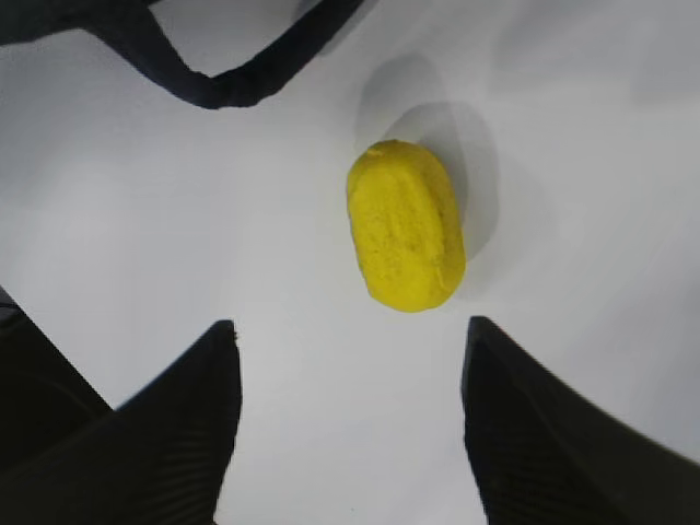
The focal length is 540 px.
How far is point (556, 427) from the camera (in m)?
0.077
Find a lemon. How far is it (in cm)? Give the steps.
Position in the image: (405, 225)
Edge pixels: (389, 140), (424, 310)
Apparent size = sqrt((424 - 389)^2 + (310 - 140)^2) = 174 px
Real size: about 6.6 cm
Distance from the camera = focal length * real size / apparent size = 540 * 6.6 / 174 = 20.5 cm
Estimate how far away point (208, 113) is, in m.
0.250
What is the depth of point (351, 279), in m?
0.248
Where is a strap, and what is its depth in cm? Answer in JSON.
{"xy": [219, 85], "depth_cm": 18.3}
